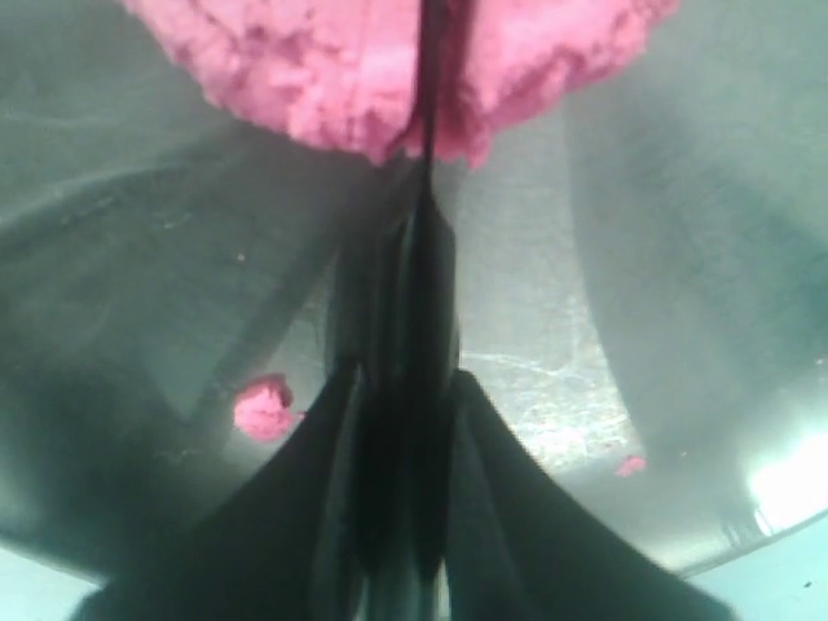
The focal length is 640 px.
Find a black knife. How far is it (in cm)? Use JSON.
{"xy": [427, 259], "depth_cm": 10.5}
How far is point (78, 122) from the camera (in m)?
0.093
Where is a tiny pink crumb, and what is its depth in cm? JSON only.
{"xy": [265, 408], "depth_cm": 11.6}
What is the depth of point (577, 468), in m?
0.134
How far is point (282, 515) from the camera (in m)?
0.073
